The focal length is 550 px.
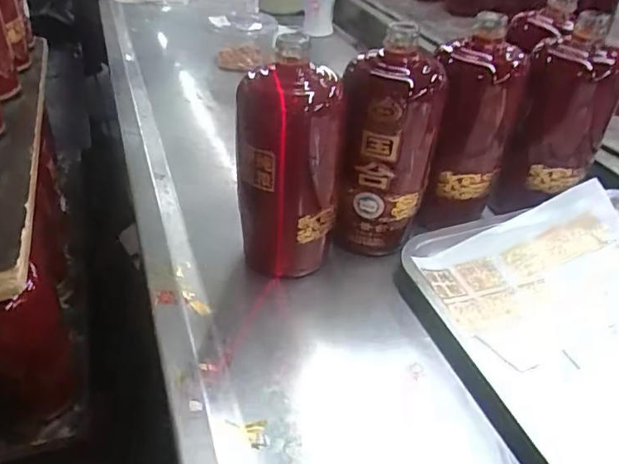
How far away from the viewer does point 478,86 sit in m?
0.488

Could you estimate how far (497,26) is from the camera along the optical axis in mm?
474

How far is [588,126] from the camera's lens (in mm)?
527

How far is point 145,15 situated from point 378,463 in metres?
1.119

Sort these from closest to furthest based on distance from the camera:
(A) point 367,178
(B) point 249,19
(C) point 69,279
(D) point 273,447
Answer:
(D) point 273,447 < (A) point 367,178 < (C) point 69,279 < (B) point 249,19

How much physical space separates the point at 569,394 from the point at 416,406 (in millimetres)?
106

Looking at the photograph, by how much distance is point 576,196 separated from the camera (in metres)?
0.535

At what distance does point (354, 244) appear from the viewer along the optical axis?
0.495 meters

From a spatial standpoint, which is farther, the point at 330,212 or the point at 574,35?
the point at 574,35

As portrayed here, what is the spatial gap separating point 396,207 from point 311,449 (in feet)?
0.698

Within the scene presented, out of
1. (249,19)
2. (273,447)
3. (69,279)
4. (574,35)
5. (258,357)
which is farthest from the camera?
(249,19)

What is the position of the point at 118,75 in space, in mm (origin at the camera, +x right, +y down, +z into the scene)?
(-284, -233, 799)

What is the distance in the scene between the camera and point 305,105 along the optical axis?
0.389 meters

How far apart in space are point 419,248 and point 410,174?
70 millimetres

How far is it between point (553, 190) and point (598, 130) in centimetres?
6.7

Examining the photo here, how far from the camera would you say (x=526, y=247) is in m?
0.506

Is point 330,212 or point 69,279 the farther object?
point 69,279

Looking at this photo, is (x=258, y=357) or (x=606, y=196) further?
(x=606, y=196)

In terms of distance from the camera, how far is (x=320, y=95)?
38.4cm

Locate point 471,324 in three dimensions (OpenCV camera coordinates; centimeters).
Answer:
(12.6, 7.2, 43.8)

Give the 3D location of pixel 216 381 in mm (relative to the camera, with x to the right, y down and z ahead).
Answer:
(-65, 105, 381)

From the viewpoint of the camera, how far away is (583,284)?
1.585 feet

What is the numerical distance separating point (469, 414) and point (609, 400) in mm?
101
